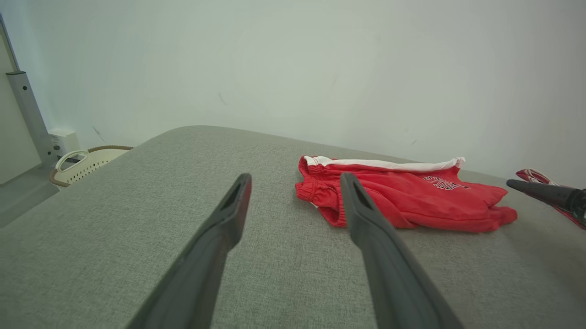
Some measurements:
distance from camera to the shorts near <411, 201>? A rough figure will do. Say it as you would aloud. ten inches
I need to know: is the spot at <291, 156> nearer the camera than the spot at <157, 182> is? no
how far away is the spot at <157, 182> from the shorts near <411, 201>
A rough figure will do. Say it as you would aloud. twelve inches
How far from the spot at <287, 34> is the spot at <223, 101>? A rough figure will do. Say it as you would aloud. nine inches
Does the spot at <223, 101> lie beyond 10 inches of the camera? yes
